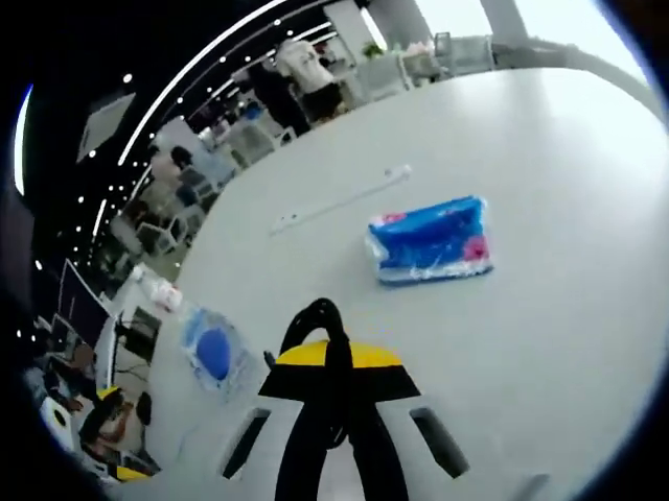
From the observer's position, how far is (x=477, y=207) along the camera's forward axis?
189 mm

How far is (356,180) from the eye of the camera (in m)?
0.41

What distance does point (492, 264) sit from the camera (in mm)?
190

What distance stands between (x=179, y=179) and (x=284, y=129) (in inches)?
58.63

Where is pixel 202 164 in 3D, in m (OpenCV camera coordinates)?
(-1.612, -0.971, 2.133)

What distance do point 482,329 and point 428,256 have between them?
0.10 metres

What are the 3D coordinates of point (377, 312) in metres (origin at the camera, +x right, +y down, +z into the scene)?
(0.042, 0.071, 0.227)

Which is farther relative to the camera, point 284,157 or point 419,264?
point 284,157

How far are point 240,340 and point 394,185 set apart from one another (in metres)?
0.35

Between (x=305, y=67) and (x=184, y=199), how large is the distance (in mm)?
2439

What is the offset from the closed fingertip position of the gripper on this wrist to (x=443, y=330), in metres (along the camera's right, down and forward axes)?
(0.087, 0.024, 0.053)

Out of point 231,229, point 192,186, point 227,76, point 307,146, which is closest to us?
point 231,229

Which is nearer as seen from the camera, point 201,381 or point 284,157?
point 201,381

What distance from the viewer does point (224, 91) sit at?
3942 mm

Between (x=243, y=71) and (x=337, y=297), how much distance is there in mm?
3113

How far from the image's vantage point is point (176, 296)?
33.9 cm

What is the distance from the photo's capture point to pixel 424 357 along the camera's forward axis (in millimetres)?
174

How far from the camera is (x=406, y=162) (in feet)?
1.24

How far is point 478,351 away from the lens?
151 mm

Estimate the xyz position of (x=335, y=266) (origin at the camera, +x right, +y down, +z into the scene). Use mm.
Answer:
(-5, 27, 299)

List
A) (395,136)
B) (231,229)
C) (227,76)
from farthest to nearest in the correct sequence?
(227,76) → (231,229) → (395,136)

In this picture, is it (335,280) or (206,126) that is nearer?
(335,280)

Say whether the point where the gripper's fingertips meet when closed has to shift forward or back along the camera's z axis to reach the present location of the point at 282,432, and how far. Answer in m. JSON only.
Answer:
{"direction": "back", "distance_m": 0.080}

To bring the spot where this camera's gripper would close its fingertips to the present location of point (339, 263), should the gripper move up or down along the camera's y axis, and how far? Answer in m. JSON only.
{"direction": "up", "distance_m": 0.032}

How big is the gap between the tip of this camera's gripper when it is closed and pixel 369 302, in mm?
115

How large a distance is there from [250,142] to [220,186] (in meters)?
0.71

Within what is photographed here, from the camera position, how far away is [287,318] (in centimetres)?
27.9
